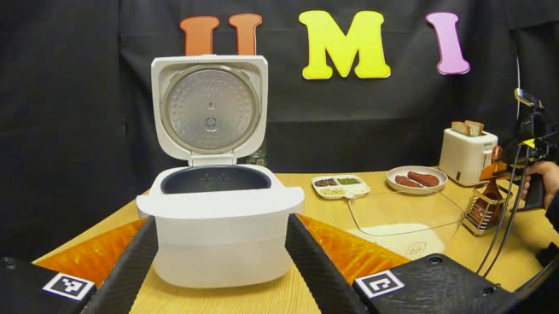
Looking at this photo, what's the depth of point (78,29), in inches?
Approx. 24.4 in.
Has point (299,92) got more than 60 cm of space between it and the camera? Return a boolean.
True
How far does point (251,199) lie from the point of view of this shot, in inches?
Approx. 13.1 in.
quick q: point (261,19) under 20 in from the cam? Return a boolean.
False
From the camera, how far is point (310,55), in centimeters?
Approx. 87.4 cm.
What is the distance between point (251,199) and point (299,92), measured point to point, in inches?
Approx. 26.0 in.
